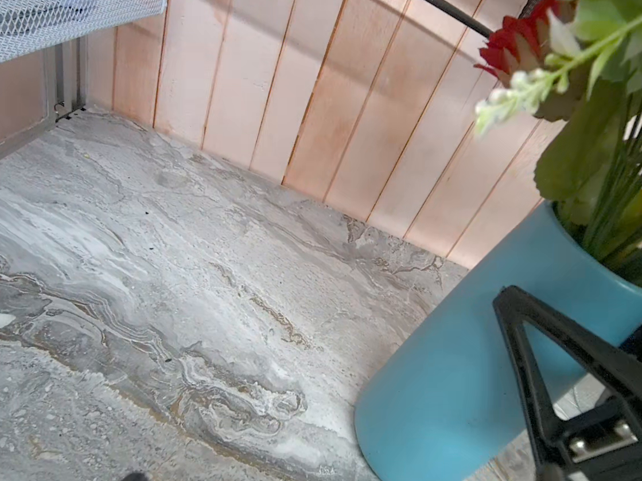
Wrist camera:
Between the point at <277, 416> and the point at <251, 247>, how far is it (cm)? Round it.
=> 18 cm
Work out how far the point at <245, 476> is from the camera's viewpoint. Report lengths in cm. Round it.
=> 25 cm
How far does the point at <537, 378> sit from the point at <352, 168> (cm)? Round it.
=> 41 cm
